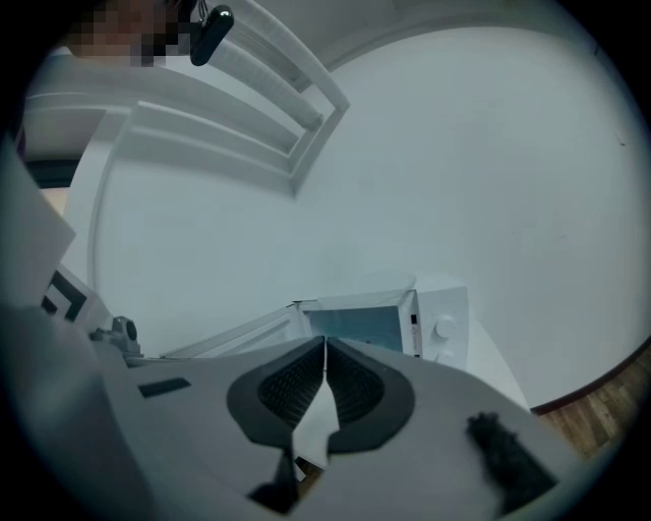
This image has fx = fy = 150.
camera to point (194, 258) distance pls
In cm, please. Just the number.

49.8

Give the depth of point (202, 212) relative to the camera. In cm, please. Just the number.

55.3

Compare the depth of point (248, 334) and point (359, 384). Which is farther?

point (248, 334)

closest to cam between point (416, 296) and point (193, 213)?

point (416, 296)

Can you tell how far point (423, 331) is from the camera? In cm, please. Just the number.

25.8

